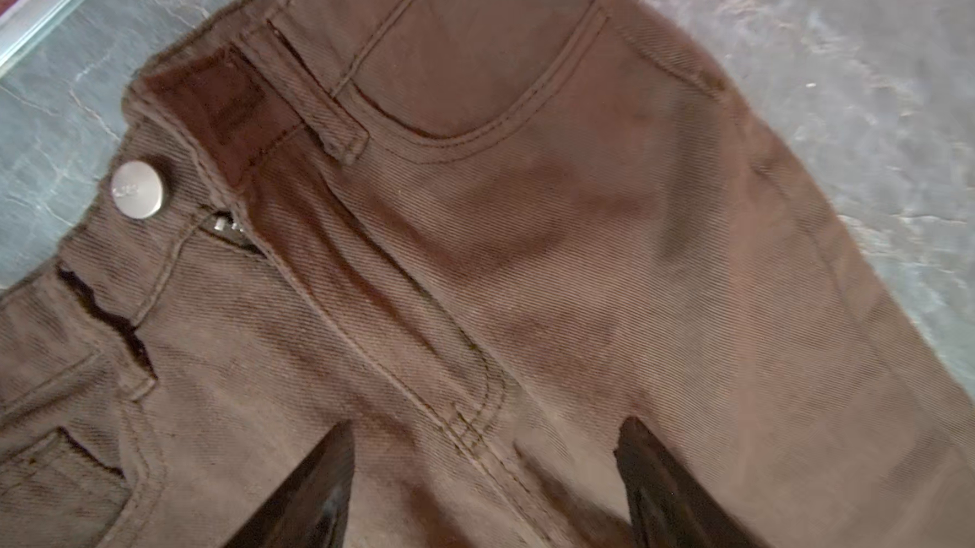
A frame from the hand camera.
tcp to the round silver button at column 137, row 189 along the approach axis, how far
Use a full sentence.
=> To be level with the round silver button at column 137, row 189, the gripper must still advance 47mm.
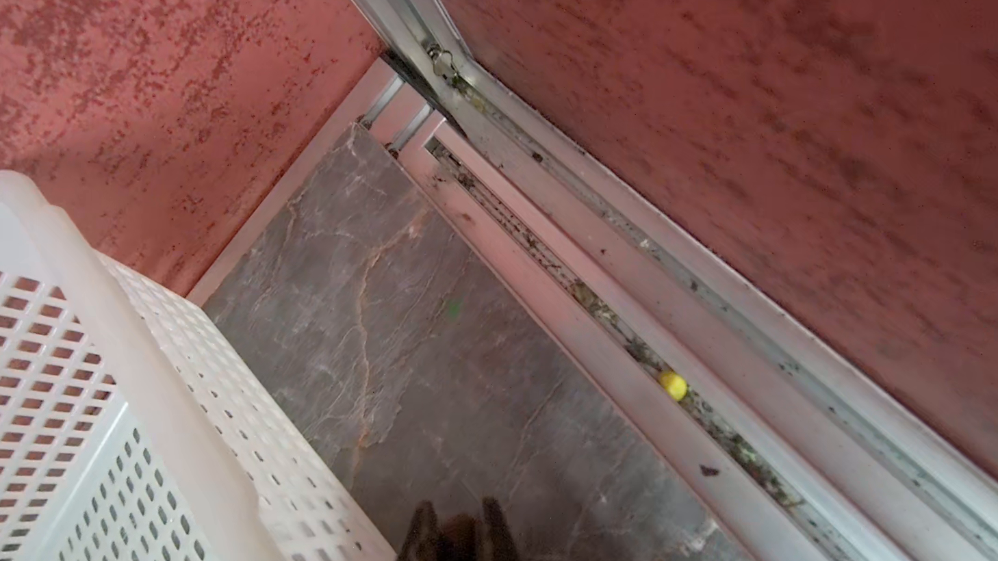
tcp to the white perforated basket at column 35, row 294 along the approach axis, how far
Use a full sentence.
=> To be level with the white perforated basket at column 35, row 294, the gripper must still advance 131mm.
